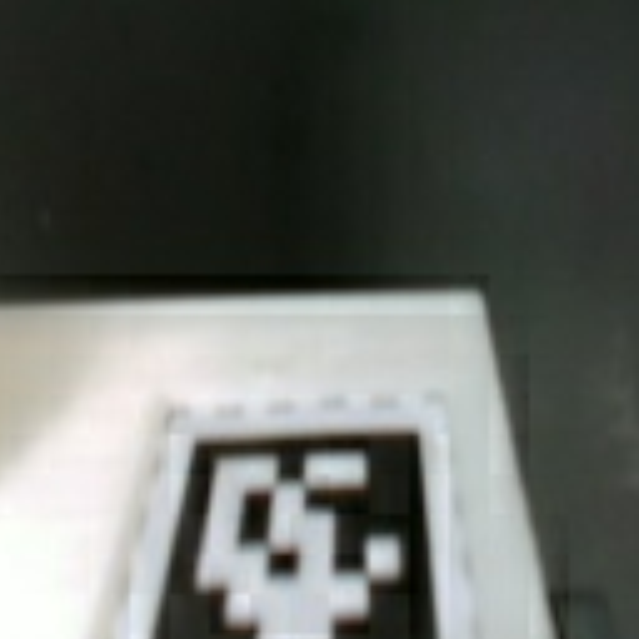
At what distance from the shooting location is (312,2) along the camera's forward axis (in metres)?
0.119

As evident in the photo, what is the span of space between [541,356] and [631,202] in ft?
0.068

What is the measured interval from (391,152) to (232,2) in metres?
0.028

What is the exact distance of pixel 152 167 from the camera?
4.99 inches

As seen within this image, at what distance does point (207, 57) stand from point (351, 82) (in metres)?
0.022

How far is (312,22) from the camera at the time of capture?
0.119 meters

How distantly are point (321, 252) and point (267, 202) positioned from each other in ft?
0.033

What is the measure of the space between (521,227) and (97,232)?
0.069 meters

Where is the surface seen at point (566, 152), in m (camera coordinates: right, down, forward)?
(0.039, -0.015, 0.123)

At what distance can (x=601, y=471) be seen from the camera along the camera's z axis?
0.138 meters

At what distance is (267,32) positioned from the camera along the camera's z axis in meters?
0.120

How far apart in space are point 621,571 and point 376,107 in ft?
0.222

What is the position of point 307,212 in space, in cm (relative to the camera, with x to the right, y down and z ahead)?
(-0.2, -1.0, 12.7)

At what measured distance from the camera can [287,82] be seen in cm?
12.2

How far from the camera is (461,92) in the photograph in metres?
0.121

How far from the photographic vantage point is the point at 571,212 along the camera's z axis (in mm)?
125

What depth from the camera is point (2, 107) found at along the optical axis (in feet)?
0.412

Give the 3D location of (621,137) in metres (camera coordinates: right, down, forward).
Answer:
(0.048, -0.016, 0.122)
